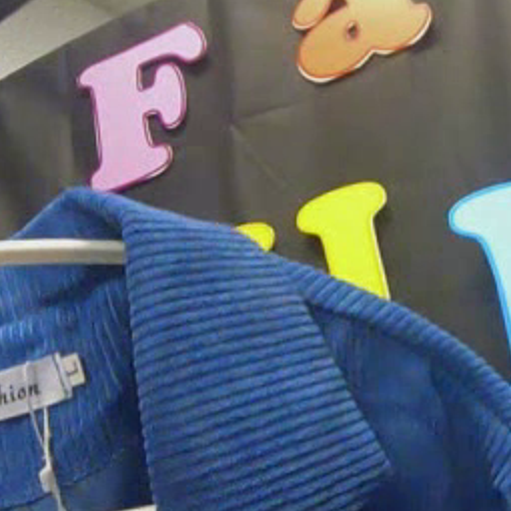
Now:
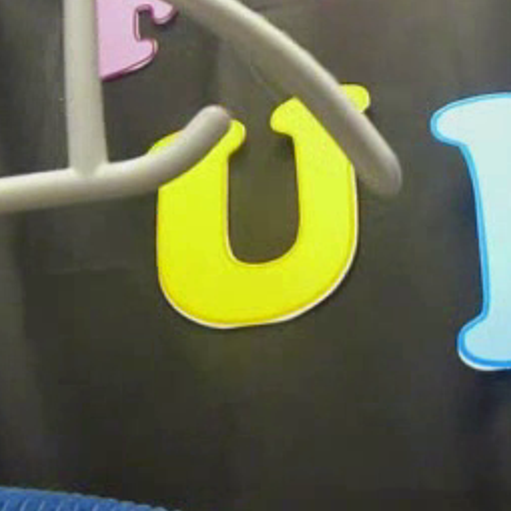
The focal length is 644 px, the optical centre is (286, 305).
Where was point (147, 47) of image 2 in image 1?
[161, 153]
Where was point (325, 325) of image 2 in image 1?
hidden
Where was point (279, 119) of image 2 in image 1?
[304, 219]
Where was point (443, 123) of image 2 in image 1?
[459, 217]
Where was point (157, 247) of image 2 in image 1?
hidden
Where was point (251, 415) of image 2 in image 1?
hidden
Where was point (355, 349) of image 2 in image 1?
hidden
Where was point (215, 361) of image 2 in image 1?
hidden
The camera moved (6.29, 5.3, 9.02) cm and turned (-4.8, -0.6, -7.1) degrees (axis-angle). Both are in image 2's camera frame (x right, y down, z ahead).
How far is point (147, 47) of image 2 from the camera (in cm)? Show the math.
Match in image 1: (161, 153)
Lens distortion: too large to triangulate
Depth ≈ 90.9 cm
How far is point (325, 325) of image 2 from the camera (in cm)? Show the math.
Match in image 1: hidden, so can't triangulate
Depth ≈ 62.8 cm
